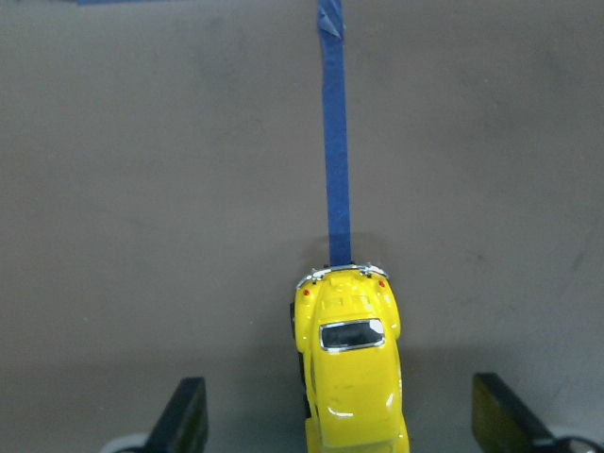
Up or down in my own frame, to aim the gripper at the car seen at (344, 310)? For pointing at the car seen at (344, 310), the required vertical shift in the gripper frame is up.
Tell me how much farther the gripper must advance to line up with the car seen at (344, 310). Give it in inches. For the fingertips to be even with the car seen at (344, 310), the arm must advance 1.0in.
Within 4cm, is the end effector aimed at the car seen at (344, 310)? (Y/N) Y.
